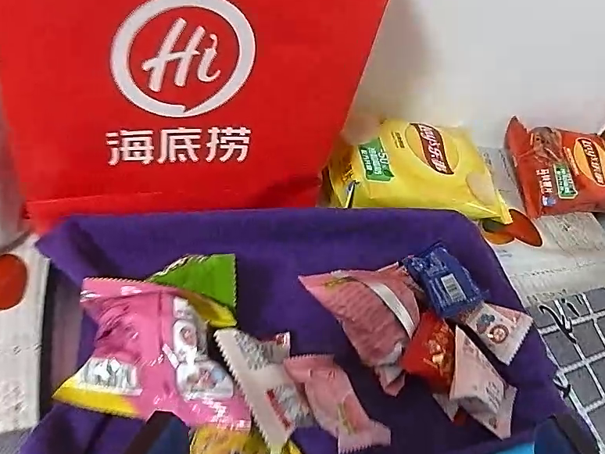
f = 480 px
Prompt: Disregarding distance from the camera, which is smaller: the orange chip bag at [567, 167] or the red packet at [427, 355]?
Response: red packet

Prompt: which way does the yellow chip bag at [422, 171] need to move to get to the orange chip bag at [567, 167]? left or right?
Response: right

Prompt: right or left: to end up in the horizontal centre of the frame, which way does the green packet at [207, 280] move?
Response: right

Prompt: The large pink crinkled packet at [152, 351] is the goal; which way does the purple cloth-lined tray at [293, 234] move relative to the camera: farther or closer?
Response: closer

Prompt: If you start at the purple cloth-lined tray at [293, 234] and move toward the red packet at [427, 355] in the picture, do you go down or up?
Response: down

